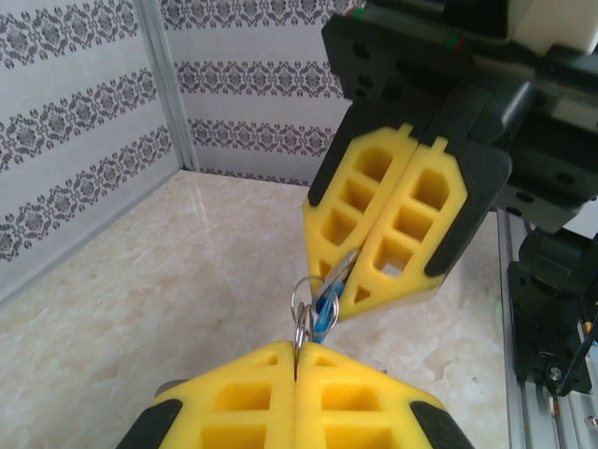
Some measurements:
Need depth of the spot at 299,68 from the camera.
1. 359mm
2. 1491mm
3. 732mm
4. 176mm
3
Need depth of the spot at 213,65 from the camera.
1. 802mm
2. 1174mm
1
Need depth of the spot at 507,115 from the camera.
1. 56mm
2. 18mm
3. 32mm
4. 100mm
4
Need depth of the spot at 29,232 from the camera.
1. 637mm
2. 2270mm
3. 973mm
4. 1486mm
1
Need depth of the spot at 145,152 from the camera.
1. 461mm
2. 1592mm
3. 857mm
3
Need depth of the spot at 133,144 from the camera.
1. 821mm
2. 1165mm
1
